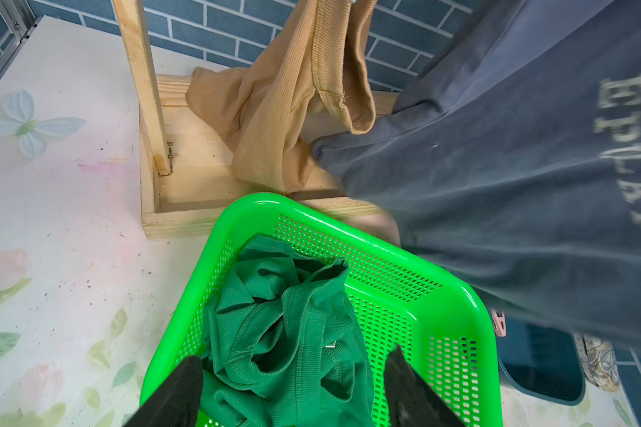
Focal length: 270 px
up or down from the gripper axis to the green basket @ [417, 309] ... down
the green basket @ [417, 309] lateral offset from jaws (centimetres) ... right: 19
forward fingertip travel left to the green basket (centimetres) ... 24
